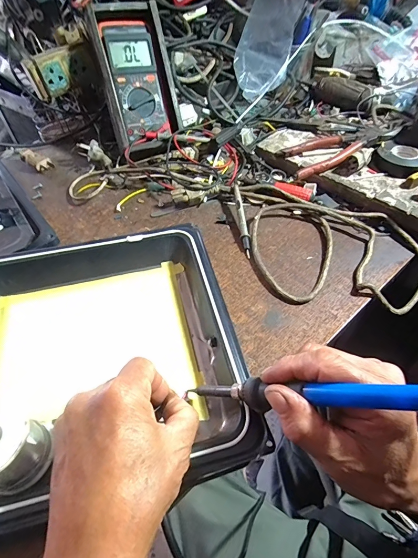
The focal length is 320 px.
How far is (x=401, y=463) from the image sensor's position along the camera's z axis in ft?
0.63

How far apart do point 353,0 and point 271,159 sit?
0.58 m

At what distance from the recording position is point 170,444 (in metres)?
0.21

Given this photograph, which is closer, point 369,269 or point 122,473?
point 122,473

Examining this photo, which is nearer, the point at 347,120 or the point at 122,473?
the point at 122,473

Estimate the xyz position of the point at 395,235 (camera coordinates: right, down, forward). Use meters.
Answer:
(0.238, -0.055, 0.412)

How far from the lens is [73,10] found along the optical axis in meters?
0.54

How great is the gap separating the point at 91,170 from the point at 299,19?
0.49 meters

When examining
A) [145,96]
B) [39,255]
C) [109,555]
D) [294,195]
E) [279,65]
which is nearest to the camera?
[109,555]

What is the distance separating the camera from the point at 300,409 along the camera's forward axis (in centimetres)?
19.4

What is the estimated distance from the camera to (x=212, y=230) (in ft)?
1.42

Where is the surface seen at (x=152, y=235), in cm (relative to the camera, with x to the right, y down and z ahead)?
(-6.7, -5.2, 38.1)

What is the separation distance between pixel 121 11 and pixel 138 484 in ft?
1.97

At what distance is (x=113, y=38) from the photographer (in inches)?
19.07

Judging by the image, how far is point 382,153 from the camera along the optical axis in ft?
1.41

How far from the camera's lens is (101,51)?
0.47 metres

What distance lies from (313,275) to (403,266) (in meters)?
0.11

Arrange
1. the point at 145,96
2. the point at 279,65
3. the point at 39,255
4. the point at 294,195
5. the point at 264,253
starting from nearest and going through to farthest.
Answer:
the point at 39,255 → the point at 264,253 → the point at 294,195 → the point at 145,96 → the point at 279,65

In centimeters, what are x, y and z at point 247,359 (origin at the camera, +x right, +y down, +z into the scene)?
(3.7, 7.8, 31.5)

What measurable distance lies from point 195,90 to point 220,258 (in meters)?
0.40

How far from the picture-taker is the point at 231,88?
2.032 ft

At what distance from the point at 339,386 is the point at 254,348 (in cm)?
13.4

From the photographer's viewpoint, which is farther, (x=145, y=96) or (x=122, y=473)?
(x=145, y=96)
